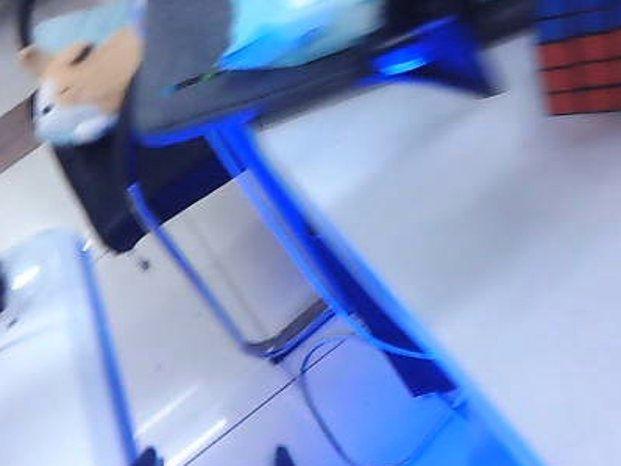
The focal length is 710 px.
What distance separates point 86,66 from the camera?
114.4 cm

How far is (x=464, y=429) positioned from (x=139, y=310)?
0.78m

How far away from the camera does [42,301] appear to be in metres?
0.49

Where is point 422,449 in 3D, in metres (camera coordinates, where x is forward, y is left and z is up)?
(1.174, -0.177, -0.345)

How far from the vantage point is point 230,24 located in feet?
1.84

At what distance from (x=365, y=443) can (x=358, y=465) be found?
0.04 m

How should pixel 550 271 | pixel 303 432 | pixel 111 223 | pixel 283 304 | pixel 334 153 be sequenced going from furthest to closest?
pixel 283 304 → pixel 303 432 → pixel 111 223 → pixel 334 153 → pixel 550 271

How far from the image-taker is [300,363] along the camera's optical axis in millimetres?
1357

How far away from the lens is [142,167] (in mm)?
1062

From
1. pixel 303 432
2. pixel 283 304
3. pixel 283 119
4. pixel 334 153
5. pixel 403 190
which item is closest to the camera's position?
pixel 403 190

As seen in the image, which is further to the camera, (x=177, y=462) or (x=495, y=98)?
(x=177, y=462)

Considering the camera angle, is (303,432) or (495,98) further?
(303,432)

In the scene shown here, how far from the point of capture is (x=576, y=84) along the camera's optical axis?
39.7 cm

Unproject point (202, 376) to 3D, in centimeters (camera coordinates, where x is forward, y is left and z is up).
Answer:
(143.1, 21.7, -28.5)

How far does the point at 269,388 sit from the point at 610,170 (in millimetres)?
1051

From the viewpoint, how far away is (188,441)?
4.451 ft

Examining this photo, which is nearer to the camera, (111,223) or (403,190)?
(403,190)

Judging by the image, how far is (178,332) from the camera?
4.982ft

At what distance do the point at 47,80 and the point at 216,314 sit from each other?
1.656ft

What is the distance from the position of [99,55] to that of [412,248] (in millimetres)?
907

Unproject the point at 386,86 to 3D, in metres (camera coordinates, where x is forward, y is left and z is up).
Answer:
(0.493, -0.053, 0.103)

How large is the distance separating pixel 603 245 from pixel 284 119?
0.24 meters

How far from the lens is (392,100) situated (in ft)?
1.58
